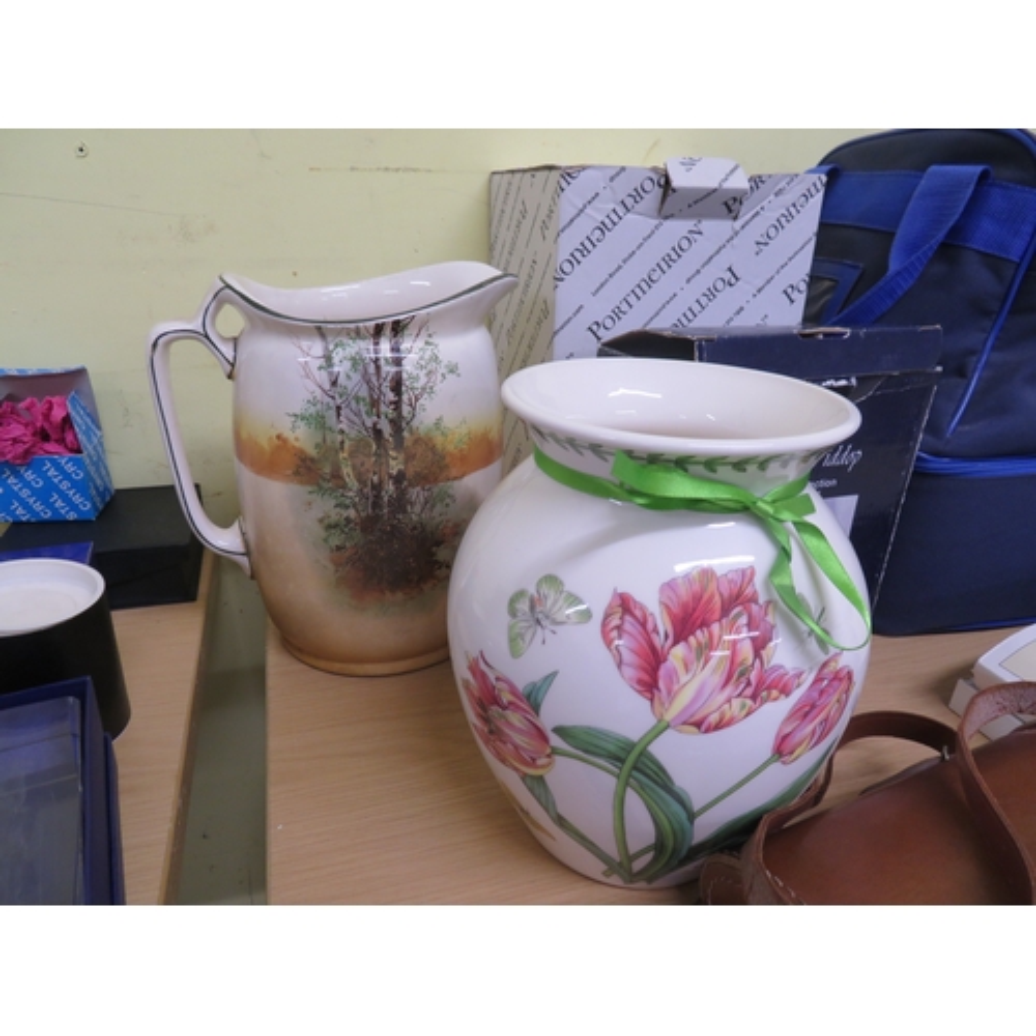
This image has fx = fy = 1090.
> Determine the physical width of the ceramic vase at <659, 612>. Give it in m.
0.206
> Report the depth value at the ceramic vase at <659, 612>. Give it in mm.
519
